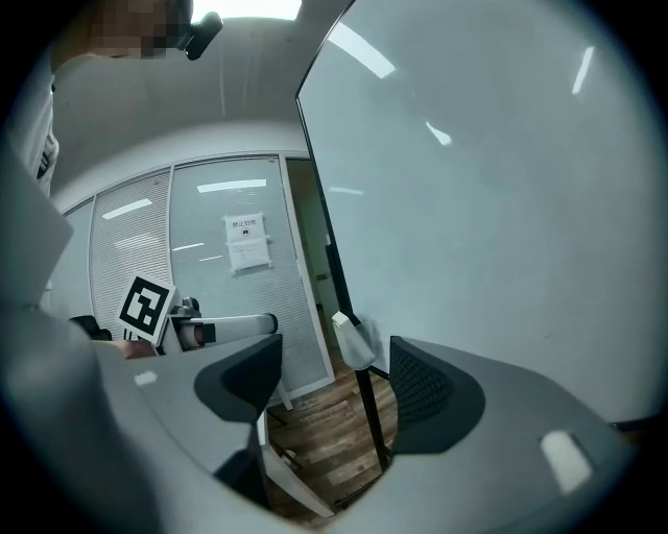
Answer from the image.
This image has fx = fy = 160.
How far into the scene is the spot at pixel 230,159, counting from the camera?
Around 1189mm.

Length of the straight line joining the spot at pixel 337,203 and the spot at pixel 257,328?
Around 284mm.

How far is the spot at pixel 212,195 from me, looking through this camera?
Around 1111mm.

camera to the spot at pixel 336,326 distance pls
Around 295mm.

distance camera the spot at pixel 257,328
Around 155mm.

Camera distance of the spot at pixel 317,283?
Around 1512mm.

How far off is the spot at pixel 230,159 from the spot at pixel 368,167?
Around 1663mm.

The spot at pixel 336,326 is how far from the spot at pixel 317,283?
Around 1229mm.

